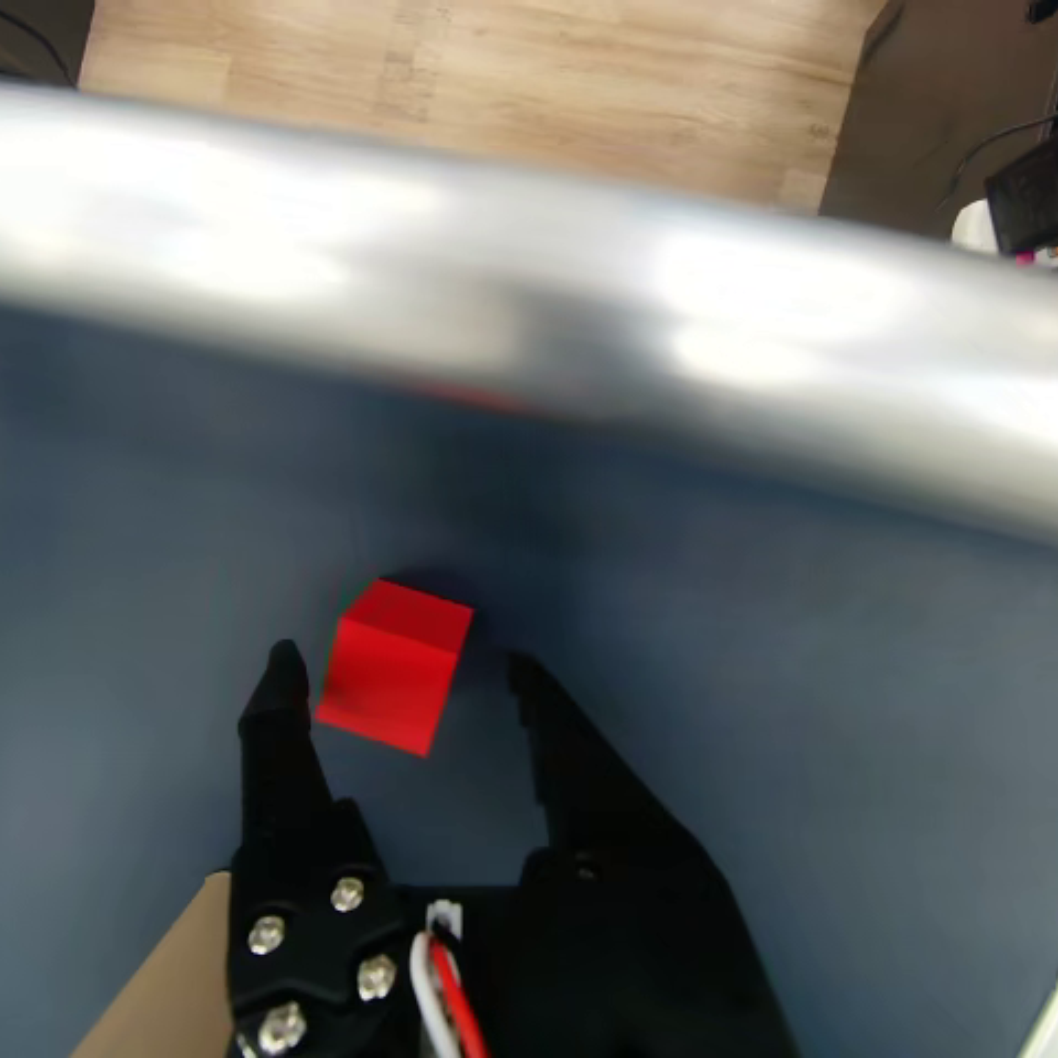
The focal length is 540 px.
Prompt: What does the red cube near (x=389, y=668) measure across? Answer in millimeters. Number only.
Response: 29

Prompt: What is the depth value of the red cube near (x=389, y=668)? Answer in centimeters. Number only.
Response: 12.6

